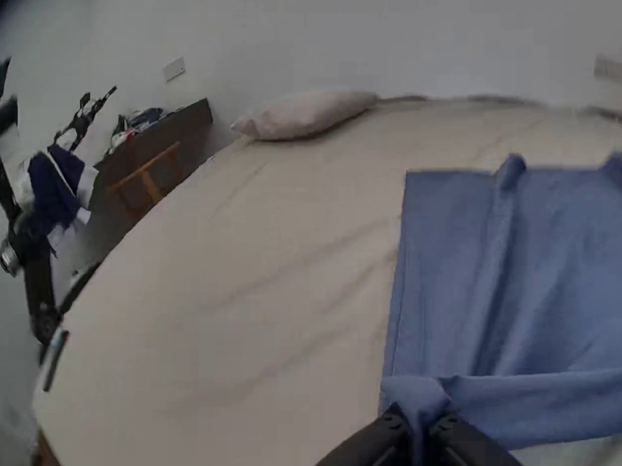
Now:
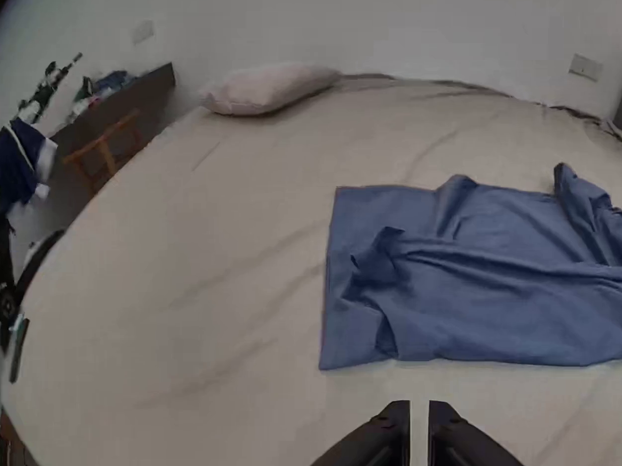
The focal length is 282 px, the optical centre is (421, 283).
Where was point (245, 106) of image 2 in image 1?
[288, 128]
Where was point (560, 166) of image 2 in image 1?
[608, 155]
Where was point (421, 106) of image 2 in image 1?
[462, 119]
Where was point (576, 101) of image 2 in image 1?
[606, 102]
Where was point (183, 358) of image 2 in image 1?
[233, 353]
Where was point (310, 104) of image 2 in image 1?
[352, 126]
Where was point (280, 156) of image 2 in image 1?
[331, 168]
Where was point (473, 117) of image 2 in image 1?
[513, 124]
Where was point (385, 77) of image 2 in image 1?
[419, 99]
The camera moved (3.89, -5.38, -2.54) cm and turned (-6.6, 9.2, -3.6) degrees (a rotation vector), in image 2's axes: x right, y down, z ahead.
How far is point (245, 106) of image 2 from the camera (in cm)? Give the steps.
Same point in image 1: (288, 128)
Lens distortion: too large to triangulate
Depth by eye ≈ 60.4 cm
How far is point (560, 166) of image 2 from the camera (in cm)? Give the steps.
Same point in image 1: (608, 155)
Lens distortion: too large to triangulate
Depth by eye ≈ 50.9 cm
